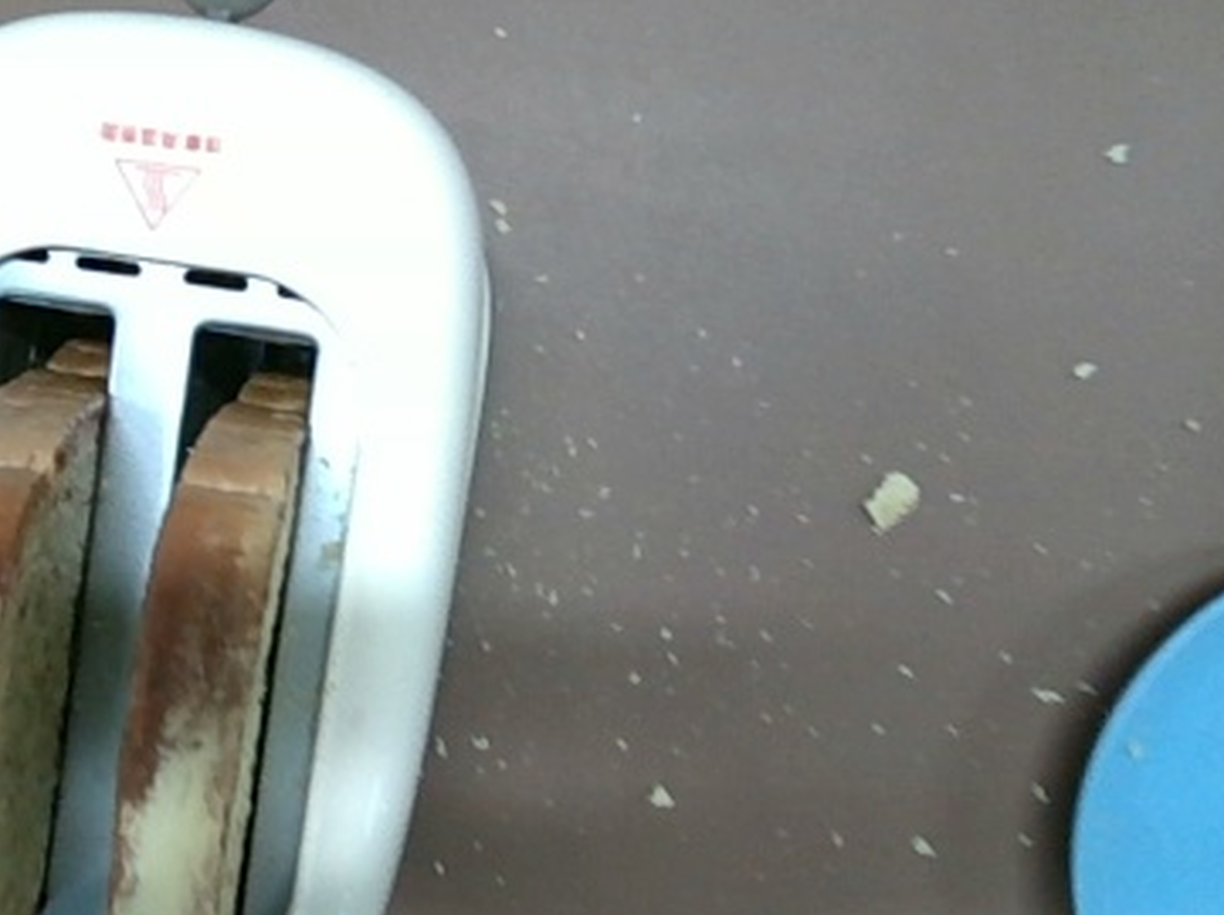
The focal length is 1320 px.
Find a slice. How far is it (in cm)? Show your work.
Position in the image: (188, 760)
Edge pixels: (133, 697), (264, 716)
Apparent size = √((264 - 133)² + (716 - 697)²) = 132 px
Real size ≈ 2.0 cm
Distance from the camera = focal length · real size / apparent size = 1320 · 2.0 / 132 = 20.0 cm
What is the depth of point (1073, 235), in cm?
41.8
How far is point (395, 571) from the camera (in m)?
0.267
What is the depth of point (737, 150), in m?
0.416
